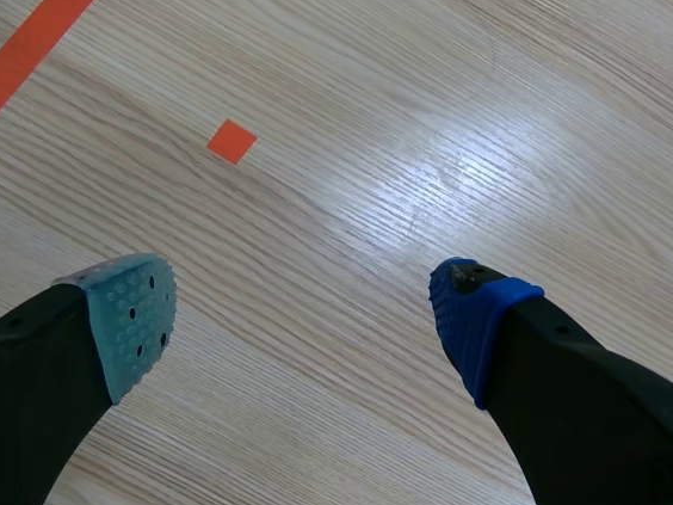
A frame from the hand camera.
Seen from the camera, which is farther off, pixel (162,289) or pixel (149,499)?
pixel (149,499)
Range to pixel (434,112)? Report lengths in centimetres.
28.1 cm
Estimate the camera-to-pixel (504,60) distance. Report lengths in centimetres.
29.8 cm
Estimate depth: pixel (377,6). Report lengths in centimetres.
29.1 cm
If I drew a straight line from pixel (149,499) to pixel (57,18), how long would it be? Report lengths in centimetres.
25.4 cm
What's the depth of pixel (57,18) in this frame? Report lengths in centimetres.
25.6 cm
